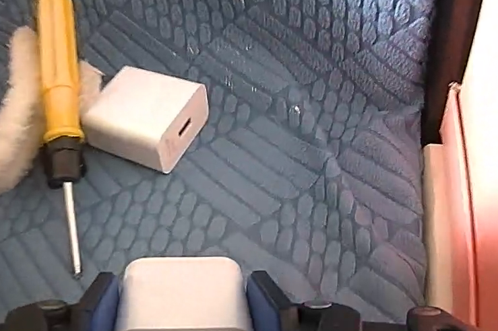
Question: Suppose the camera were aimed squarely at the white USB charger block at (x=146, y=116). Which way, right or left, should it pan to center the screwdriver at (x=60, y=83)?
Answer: Left

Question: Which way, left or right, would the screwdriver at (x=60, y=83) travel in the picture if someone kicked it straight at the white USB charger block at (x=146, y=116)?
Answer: Right

